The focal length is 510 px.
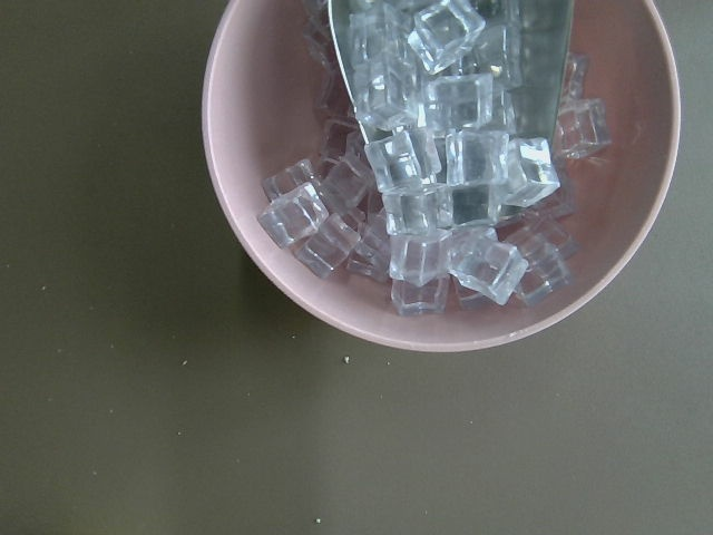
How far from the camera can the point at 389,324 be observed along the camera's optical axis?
23.6 centimetres

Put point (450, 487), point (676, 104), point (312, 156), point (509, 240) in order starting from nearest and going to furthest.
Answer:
1. point (676, 104)
2. point (509, 240)
3. point (312, 156)
4. point (450, 487)

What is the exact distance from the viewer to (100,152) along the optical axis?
1.033 feet

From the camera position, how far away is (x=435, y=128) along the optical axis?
8.73 inches

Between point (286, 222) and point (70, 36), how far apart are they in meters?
0.200

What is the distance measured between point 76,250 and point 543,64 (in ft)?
0.920

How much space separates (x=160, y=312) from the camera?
0.315 m

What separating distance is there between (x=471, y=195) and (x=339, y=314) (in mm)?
80

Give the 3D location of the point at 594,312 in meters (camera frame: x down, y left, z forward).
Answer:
(0.028, -0.143, 0.312)

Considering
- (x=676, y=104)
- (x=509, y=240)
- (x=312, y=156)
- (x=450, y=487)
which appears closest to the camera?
(x=676, y=104)

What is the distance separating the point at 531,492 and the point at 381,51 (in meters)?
0.265

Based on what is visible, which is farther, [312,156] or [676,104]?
[312,156]

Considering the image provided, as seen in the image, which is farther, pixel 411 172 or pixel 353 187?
pixel 353 187

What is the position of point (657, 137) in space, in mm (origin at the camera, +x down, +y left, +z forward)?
(-56, -131, 224)

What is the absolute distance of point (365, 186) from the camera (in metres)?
0.257

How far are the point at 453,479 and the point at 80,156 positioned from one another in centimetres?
30.2

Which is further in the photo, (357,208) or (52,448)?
(52,448)

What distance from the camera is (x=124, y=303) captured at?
315 millimetres

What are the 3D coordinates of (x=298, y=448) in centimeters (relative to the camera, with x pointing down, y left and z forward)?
(11.2, 3.7, 31.5)

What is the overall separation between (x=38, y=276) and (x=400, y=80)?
250 mm

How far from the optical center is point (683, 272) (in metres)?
0.311

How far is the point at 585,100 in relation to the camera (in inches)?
10.12

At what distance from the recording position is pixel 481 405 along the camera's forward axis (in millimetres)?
313
